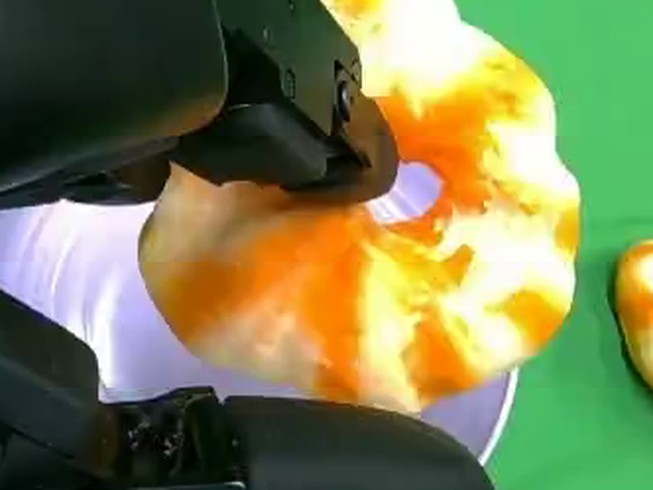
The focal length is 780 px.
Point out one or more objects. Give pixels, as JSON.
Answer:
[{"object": "lifted bread", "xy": [390, 246]}]

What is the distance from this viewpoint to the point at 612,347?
1.093 ft

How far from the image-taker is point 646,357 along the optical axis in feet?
1.037

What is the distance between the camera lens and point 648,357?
1.034 ft

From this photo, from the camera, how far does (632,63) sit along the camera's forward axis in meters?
0.419

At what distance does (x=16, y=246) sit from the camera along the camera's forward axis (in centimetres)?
27.4

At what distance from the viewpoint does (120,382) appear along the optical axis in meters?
0.269

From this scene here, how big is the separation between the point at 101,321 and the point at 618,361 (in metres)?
0.211

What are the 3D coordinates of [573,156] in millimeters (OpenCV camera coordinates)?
(113, -40, 379)

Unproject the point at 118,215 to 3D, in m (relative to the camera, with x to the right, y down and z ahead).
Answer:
(-0.081, -0.011, 0.297)

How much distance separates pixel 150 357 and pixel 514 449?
143 millimetres

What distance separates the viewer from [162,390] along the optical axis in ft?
0.891

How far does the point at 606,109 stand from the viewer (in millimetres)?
399
